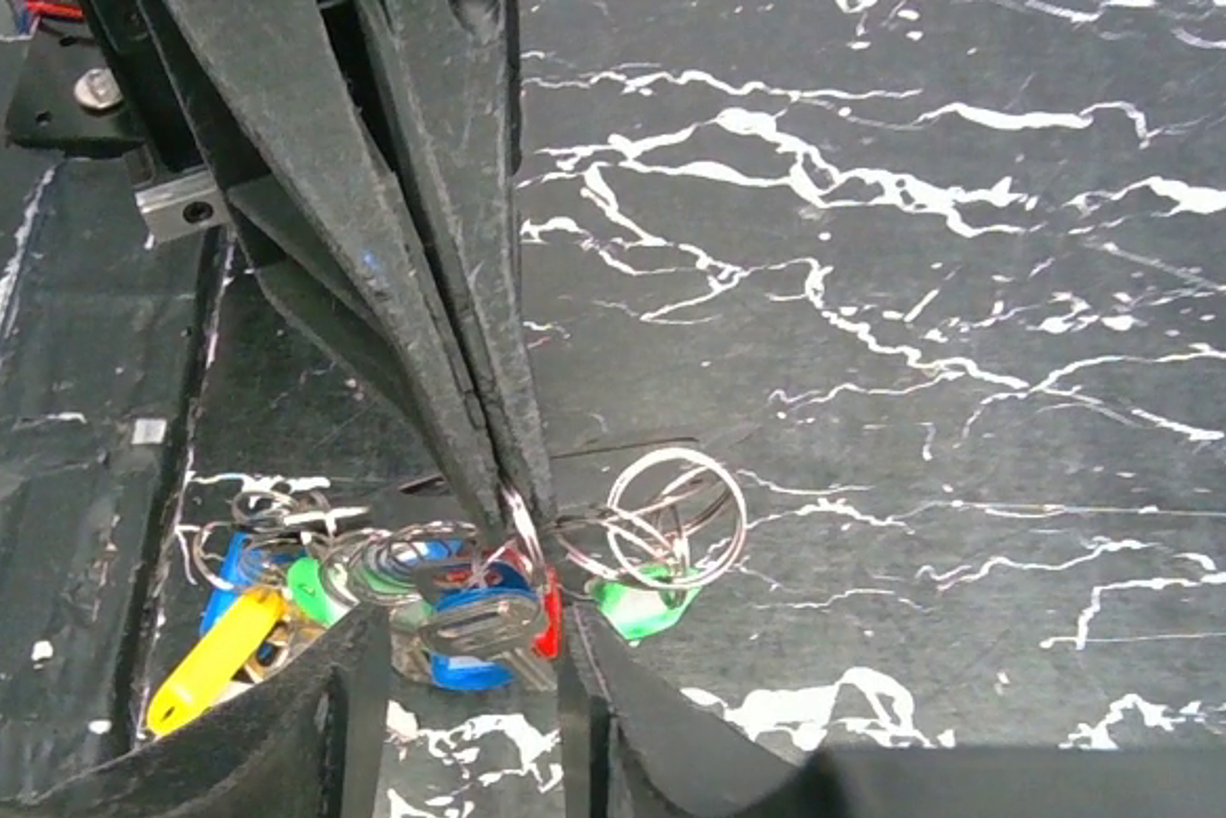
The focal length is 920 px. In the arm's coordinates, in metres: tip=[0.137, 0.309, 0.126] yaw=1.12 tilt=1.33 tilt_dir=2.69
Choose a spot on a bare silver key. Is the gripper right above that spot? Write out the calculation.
Bare silver key: at (486, 629)
Going straight down, the gripper lands at: (484, 755)
Offset right in the picture: about 0.002 m
Offset up in the picture: about 0.008 m
Picture right, in the arm's axes = (cos(yaw), sin(yaw)) = (cos(1.12), sin(1.12)) = (0.436, 0.900)
Picture up, in the arm's axes = (-sin(yaw), cos(yaw)) = (-0.900, 0.436)
Move = offset right * picture right + offset up * picture up = 0.002 * (0.436, 0.900) + 0.008 * (-0.900, 0.436) = (-0.006, 0.005) m
New position = tip + move = (0.137, 0.309) + (-0.006, 0.005) = (0.131, 0.314) m
Distance to move = sqrt((-0.006)^2 + 0.005^2) = 0.008 m
Lined up (within 0.02 m)? 0.008 < 0.02, so yes
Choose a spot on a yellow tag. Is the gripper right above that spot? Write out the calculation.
Yellow tag: at (244, 619)
Going straight down, the gripper lands at: (484, 755)
Offset right in the picture: about -0.066 m
Offset up in the picture: about 0.036 m
Picture right, in the arm's axes = (cos(yaw), sin(yaw)) = (cos(1.12), sin(1.12)) = (0.436, 0.900)
Picture up, in the arm's axes = (-sin(yaw), cos(yaw)) = (-0.900, 0.436)
Move = offset right * picture right + offset up * picture up = -0.066 * (0.436, 0.900) + 0.036 * (-0.900, 0.436) = (-0.061, -0.044) m
New position = tip + move = (0.137, 0.309) + (-0.061, -0.044) = (0.076, 0.265) m
Distance to move = sqrt((-0.061)^2 + (-0.044)^2) = 0.075 m
Lined up (within 0.02 m)? 0.075 >= 0.02, so no
